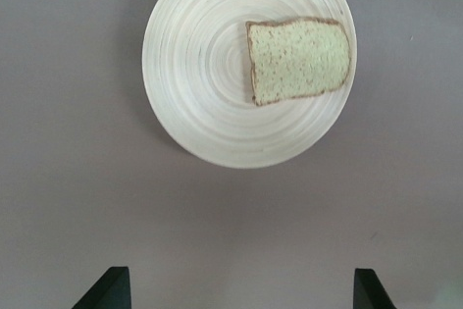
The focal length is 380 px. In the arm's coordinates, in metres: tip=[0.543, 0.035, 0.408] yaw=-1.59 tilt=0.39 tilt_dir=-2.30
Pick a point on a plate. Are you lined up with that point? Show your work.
Plate: pixel (204, 55)
Going straight down, the gripper lands at: (172, 104)
Gap right in the image ≈ 0.050 m
Gap up in the image ≈ 0.061 m
Image right, in the arm's axes = (cos(yaw), sin(yaw)) = (cos(-1.59), sin(-1.59)) = (-0.019, -1.000)
Image up, in the arm's axes = (-sin(yaw), cos(yaw)) = (1.000, -0.019)
Move = gap right * image right + gap up * image up = 0.050 * (-0.019, -1.000) + 0.061 * (1.000, -0.019) = (0.060, -0.051) m
New position = tip + move = (0.543, 0.035) + (0.060, -0.051) = (0.603, -0.016) m
Length of the move = sqrt(0.060^2 + (-0.051)^2) = 0.079 m
Lined up (within 0.02 m)? 0.079 >= 0.02, so no
